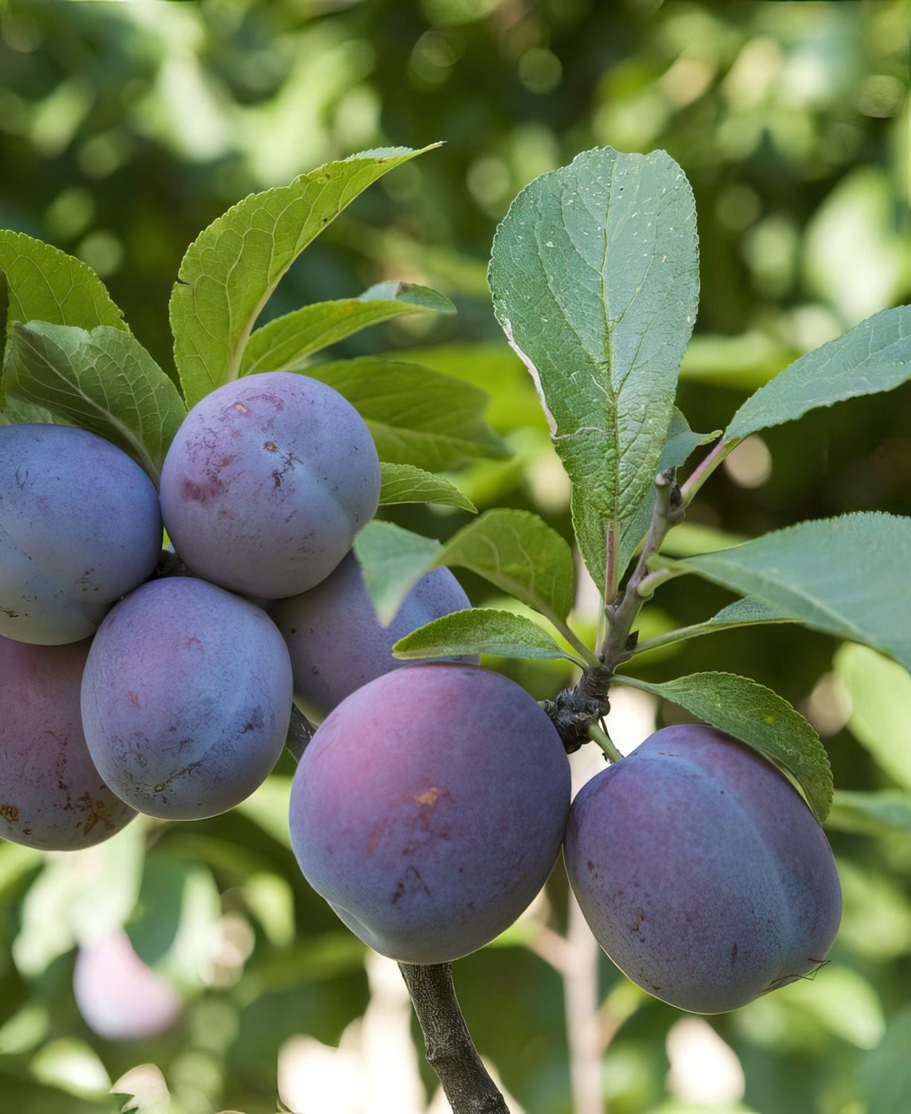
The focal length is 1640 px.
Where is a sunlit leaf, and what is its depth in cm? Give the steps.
Position in the image: (602, 311)
Edge pixels: (596, 150), (609, 521)
Span in pixels = √((609 − 596)² + (521 − 150)²) = 371 px
Actual span ≈ 6.4 cm
Distance = focal length × actual span ÷ span in pixels = 1640 × 6.4 ÷ 371 = 28.3 cm
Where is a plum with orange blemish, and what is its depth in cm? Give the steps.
Position in the image: (431, 810)
Edge pixels: (378, 950), (482, 670)
Span in pixels = √((482 − 378)² + (950 − 670)²) = 299 px
Actual span ≈ 4.9 cm
Distance = focal length × actual span ÷ span in pixels = 1640 × 4.9 ÷ 299 = 26.9 cm
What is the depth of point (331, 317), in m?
0.316
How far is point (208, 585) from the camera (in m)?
0.286
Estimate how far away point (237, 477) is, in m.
0.276
